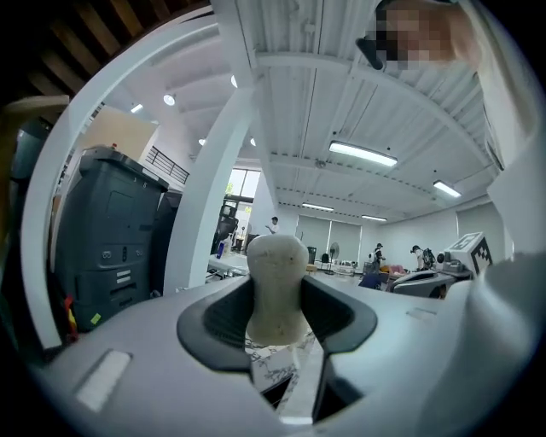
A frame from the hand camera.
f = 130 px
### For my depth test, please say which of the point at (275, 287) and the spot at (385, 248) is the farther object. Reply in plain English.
When the point at (275, 287) and the spot at (385, 248) are compared by camera distance, the farther is the spot at (385, 248).

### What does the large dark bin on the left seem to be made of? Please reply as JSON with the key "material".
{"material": "plastic"}

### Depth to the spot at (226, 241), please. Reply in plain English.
The distance from the camera to the spot at (226, 241) comes out to 5 ft.

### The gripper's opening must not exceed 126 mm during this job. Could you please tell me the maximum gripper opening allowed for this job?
The maximum gripper opening allowed is 126 mm.

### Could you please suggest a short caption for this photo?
Gripper holding a pale object indoors

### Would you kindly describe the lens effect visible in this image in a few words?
Wide-angle fisheye distortion, dark corners

